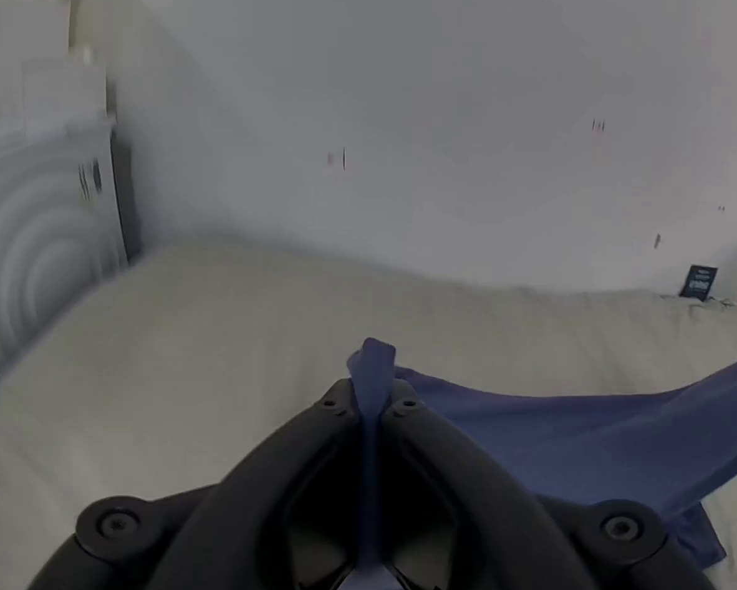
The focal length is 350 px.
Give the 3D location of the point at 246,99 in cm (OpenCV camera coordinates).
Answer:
(-30.4, -46.5, 73.6)

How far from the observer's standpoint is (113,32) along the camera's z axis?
2.062ft

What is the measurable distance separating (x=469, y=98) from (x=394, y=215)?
342mm

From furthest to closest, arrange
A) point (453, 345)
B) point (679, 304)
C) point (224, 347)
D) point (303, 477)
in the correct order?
point (679, 304), point (453, 345), point (224, 347), point (303, 477)

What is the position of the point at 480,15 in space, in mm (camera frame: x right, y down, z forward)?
(255, -612, 590)

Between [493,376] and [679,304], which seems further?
[679,304]

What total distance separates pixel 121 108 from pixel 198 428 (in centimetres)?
90.0

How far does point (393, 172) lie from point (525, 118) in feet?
1.160

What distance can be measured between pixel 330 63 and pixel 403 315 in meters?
0.590

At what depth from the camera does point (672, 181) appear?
0.747 meters

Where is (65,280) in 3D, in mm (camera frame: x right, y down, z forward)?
(-716, 6, 641)

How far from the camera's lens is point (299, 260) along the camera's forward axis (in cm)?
86.8

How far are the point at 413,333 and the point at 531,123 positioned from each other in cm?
56.6

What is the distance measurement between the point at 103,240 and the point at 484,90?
103.8 centimetres

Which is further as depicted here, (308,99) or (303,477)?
(308,99)

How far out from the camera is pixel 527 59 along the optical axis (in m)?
0.634

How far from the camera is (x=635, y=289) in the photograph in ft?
3.106

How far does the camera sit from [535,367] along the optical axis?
2.086 feet

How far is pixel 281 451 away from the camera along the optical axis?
75mm

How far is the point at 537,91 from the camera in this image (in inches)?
26.52

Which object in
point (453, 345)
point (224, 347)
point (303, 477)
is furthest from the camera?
point (453, 345)

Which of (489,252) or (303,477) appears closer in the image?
(303,477)

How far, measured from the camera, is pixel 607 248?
879 mm
